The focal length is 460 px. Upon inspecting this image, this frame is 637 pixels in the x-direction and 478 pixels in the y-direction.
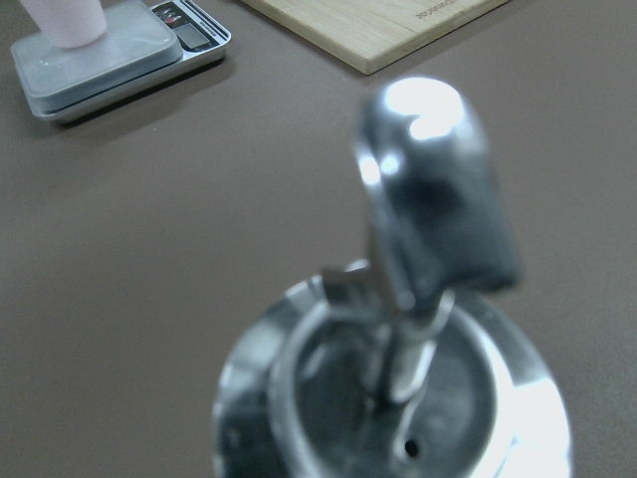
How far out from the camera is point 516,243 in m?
0.280

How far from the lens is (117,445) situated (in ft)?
0.785

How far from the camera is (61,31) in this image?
1.412ft

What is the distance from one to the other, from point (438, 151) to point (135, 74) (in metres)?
0.365

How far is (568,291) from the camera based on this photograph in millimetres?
266

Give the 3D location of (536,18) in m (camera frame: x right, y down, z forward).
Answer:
(0.218, -0.220, 0.462)

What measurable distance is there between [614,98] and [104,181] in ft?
1.378

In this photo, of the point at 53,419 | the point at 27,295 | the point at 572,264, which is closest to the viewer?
the point at 53,419

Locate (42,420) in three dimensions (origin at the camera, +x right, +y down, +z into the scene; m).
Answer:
(-0.153, 0.101, 0.253)

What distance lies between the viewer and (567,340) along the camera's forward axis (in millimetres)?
247

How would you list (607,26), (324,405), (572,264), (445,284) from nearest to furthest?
(445,284) → (324,405) → (572,264) → (607,26)

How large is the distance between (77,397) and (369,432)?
172mm

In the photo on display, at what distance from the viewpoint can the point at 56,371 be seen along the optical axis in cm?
27.1

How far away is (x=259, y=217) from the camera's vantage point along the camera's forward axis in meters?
0.332

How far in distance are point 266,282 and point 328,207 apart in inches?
2.90

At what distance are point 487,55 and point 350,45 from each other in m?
0.128

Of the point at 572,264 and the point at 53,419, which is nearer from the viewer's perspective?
the point at 53,419

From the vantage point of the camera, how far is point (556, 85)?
0.389 metres

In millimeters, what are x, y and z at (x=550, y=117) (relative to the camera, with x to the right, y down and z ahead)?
(183, -95, 364)

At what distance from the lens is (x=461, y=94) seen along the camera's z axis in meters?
0.395

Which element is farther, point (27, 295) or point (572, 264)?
point (27, 295)

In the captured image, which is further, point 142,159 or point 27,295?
point 142,159

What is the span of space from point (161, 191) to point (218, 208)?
0.055 meters
